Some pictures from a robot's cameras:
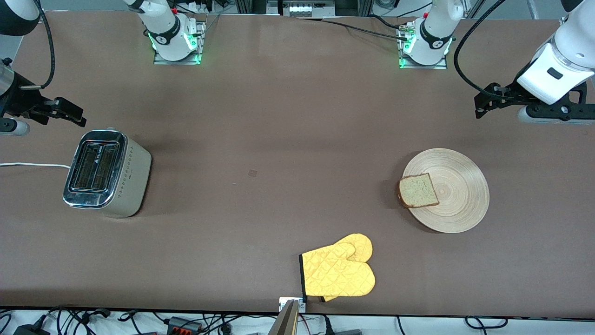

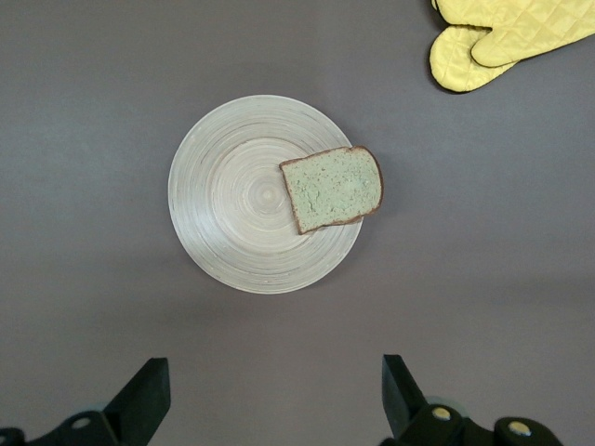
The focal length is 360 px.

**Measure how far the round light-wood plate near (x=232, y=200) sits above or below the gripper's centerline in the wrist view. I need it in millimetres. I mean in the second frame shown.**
up by 69mm

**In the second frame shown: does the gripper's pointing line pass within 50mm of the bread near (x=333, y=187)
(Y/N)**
N

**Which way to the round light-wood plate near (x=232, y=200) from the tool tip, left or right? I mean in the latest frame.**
left

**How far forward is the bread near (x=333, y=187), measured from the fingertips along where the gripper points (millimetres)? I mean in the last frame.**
378mm

